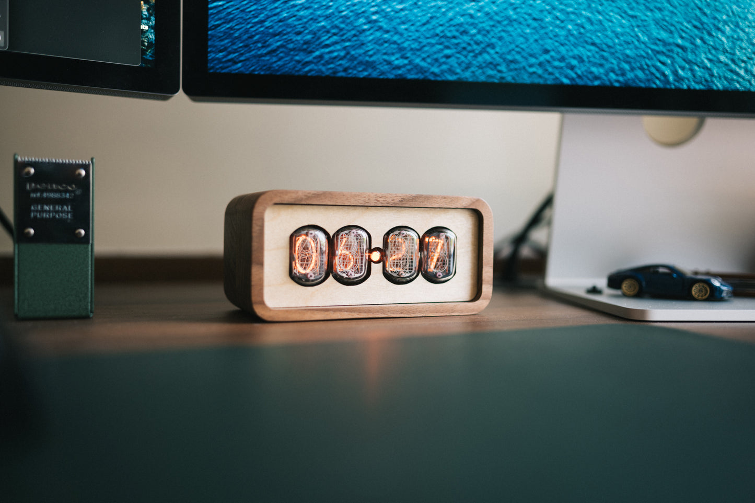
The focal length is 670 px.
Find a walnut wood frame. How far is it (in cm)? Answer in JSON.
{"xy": [253, 254], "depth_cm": 32.6}
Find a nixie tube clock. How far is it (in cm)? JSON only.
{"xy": [357, 254], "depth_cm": 35.4}
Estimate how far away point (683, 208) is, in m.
0.464
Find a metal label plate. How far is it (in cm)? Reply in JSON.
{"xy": [53, 201], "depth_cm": 31.9}
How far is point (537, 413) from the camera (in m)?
0.221
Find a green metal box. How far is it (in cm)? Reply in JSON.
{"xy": [53, 239], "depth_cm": 31.9}
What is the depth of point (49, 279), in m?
0.324
